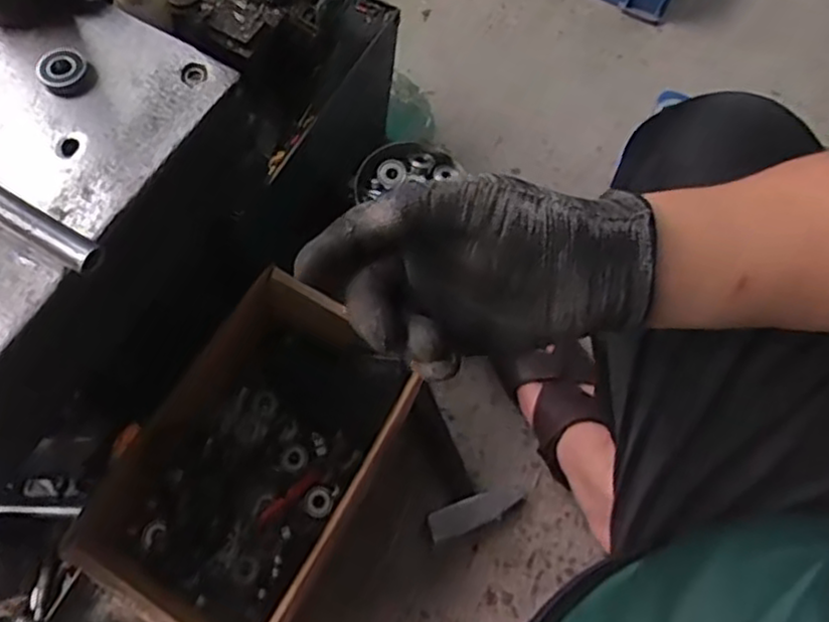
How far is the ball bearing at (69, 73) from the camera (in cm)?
52.9
